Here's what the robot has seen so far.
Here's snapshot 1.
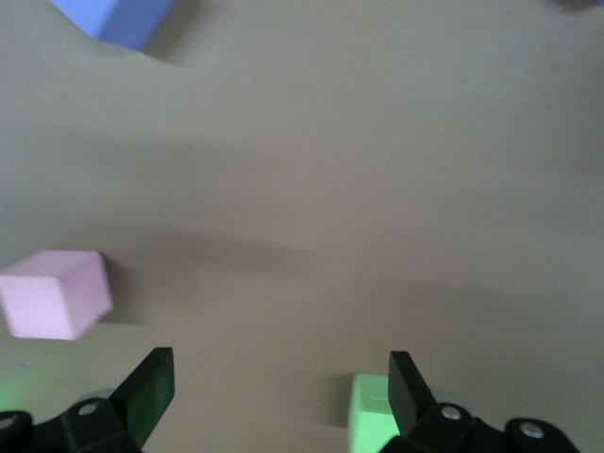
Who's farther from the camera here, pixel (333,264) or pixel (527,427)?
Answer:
pixel (333,264)
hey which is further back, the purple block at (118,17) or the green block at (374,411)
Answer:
the green block
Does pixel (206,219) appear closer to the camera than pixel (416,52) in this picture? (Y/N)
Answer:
N
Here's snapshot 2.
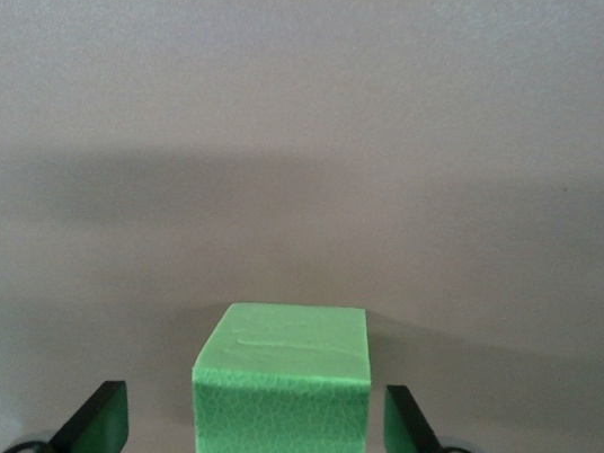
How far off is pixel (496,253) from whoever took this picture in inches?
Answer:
7.0 inches
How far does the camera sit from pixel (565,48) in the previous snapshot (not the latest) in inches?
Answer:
10.6 inches
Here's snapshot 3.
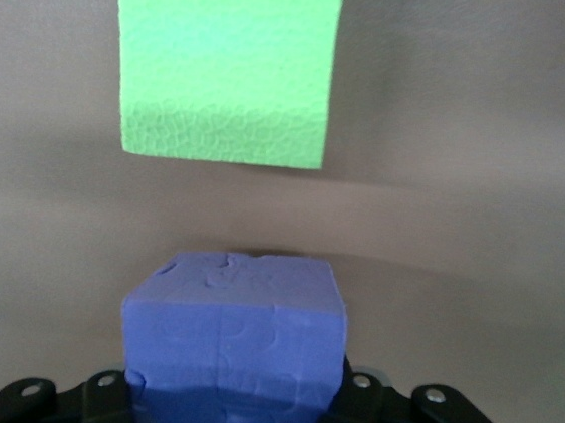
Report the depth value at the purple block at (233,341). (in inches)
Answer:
4.0 inches
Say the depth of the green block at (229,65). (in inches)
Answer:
4.1 inches
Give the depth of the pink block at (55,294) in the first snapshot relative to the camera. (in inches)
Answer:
12.2 inches
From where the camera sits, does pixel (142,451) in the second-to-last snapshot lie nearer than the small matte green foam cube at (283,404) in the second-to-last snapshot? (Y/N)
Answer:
N
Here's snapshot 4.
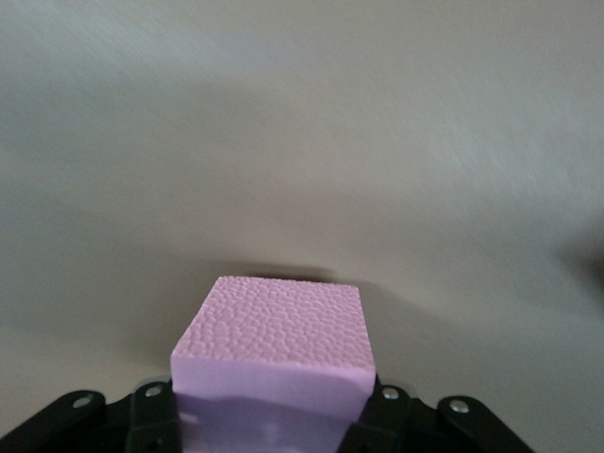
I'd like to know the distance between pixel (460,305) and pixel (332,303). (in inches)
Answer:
3.0 inches
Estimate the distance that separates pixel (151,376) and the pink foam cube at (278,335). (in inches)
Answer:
4.4 inches
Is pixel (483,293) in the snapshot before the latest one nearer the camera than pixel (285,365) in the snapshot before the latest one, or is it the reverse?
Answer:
pixel (285,365) in the snapshot before the latest one
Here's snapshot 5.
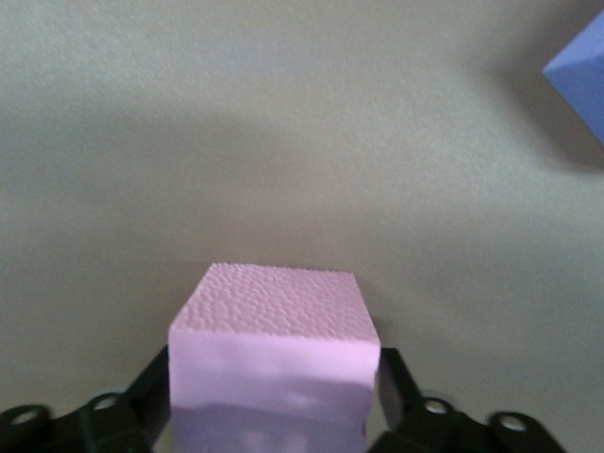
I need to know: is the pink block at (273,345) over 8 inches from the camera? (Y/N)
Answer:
N
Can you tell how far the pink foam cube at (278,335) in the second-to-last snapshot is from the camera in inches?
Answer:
4.7 inches
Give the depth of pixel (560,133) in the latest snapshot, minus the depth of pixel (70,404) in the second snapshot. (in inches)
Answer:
-3.2 inches
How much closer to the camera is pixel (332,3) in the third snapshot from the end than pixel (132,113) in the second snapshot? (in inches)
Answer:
3.1 inches
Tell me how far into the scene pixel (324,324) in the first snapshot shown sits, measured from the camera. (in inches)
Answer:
14.3 inches
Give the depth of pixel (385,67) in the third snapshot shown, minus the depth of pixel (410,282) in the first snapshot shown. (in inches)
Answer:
-7.4 inches
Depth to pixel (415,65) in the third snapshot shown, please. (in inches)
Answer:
5.9 inches
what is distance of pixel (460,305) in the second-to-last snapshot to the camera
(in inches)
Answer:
7.1 inches
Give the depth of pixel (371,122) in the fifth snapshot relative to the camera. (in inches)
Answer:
5.6 inches
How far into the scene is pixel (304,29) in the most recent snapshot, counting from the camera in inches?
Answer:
5.3 inches
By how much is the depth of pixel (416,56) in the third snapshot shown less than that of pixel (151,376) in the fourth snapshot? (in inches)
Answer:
1.7 inches
